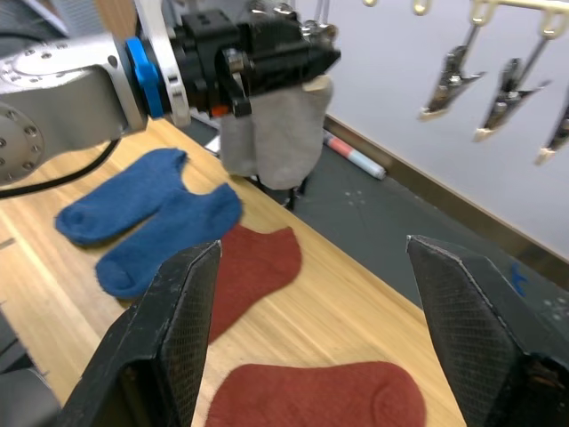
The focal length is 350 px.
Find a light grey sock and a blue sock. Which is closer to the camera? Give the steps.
Light grey sock: at (287, 116), depth ≈ 38.2 cm
Blue sock: at (133, 195), depth ≈ 45.7 cm
Depths: 38.2 < 45.7
Closer: light grey sock
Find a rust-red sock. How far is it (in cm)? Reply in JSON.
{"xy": [260, 262], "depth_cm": 42.8}
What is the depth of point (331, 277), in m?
0.422
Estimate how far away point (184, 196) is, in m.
0.462
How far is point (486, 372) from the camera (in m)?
0.065
